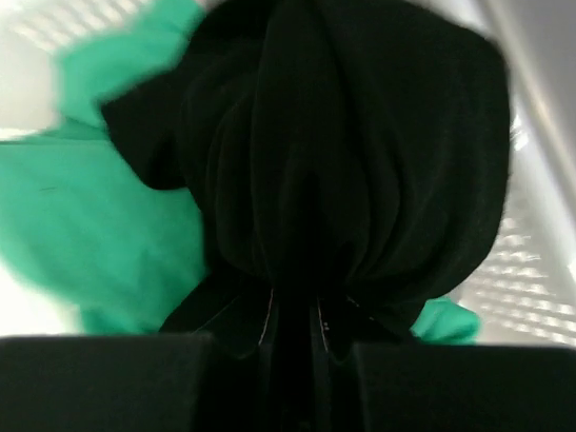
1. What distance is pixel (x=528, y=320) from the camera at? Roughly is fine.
About 0.26 m
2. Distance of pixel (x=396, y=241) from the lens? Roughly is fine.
About 0.11 m
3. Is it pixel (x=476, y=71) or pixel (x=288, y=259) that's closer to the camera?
Pixel (x=288, y=259)
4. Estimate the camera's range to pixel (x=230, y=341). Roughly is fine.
About 0.07 m
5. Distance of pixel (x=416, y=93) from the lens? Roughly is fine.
About 0.12 m
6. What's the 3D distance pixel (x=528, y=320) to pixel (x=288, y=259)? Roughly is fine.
About 0.23 m
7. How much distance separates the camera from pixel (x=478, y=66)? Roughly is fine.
About 0.12 m
